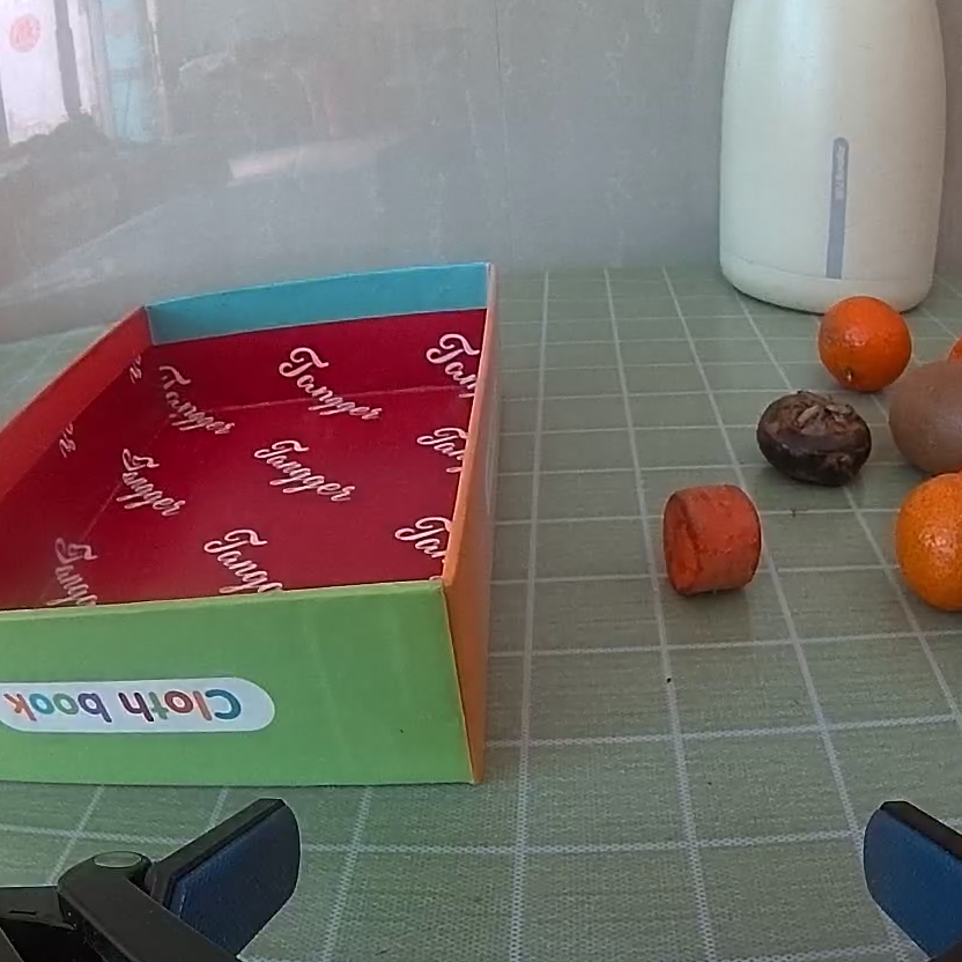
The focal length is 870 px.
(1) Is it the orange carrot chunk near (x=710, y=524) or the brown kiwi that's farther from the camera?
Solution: the brown kiwi
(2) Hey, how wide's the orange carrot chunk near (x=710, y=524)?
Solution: 1.1 inches
